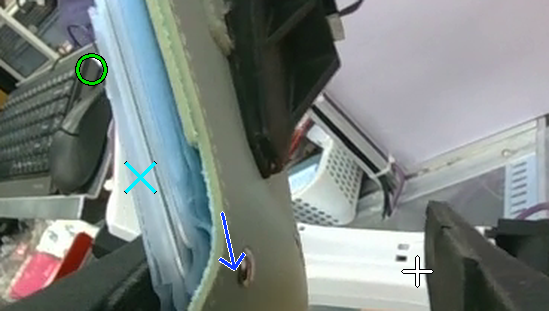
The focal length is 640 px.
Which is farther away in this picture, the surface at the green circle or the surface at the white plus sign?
the surface at the green circle
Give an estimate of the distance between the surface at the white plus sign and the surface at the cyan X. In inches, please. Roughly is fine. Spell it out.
fourteen inches
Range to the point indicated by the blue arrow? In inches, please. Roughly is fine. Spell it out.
four inches
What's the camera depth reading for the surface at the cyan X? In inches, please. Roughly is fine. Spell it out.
five inches
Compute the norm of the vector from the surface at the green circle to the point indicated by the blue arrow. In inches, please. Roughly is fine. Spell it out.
twenty-three inches
